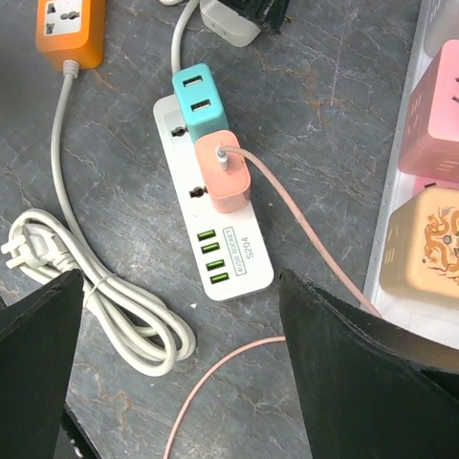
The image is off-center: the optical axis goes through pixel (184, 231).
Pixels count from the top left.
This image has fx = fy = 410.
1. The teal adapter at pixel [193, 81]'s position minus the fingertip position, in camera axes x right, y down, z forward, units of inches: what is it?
(0.3, -4.4, 4.5)
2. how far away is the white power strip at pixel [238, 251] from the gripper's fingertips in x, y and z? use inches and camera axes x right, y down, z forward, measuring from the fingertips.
(1.5, -0.1, 5.3)
